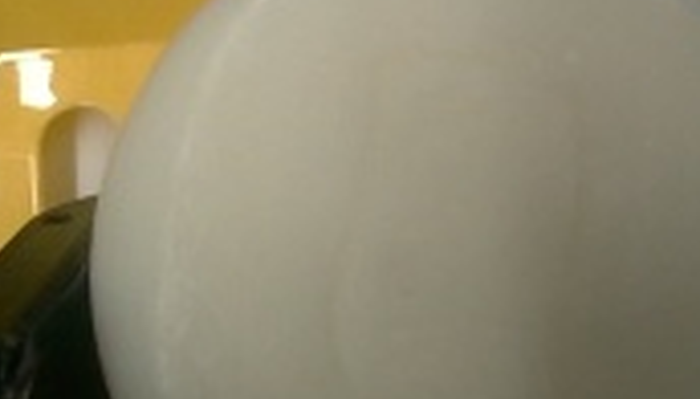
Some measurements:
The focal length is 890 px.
**Checking: how far is the spot at pixel (343,63) from my camera right now? Report lengths in m. Round it. Return JSON.**
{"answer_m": 0.06}

**How far back from the lens is the spot at pixel (665,376)? Report lengths in m. Round it. Return JSON.**
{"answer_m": 0.06}

**What is the distance between the camera and the white round soap at (465,274)? Report lengths in m. Round it. Return JSON.**
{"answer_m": 0.06}

**In this image, is the spot at pixel (201,278) over 0.03 meters away from the camera? Return JSON.**
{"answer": true}

**At what distance from the camera does the spot at pixel (315,396) appear? Report lengths in m. Round it. Return JSON.**
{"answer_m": 0.06}

**Say the depth of the spot at pixel (571,197). Report lengths in m. Round it. Return JSON.**
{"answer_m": 0.06}

**distance camera the spot at pixel (584,209)
Report lengths in m. Round it. Return JSON.**
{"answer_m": 0.06}

**How far away from the viewer does the spot at pixel (225,148) sit? Report lengths in m. Round it. Return JSON.**
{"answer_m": 0.06}

